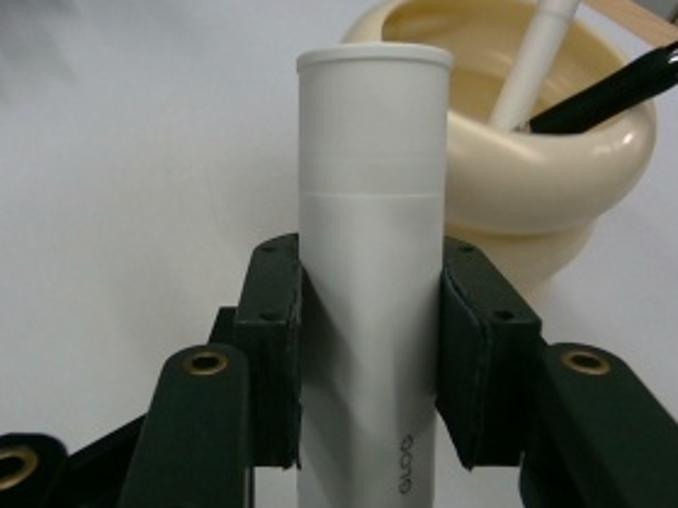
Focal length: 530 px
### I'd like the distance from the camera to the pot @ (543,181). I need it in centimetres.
Approximately 14.0 cm.

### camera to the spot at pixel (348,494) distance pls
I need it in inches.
Its depth is about 3.5 in.

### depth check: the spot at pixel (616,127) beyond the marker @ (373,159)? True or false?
True

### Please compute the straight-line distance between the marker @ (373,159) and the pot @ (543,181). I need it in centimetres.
They're about 7.7 cm apart.

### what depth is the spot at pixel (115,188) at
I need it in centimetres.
Looks like 23.2 cm.

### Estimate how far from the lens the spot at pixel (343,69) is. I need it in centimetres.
I'd say 7.9 cm.

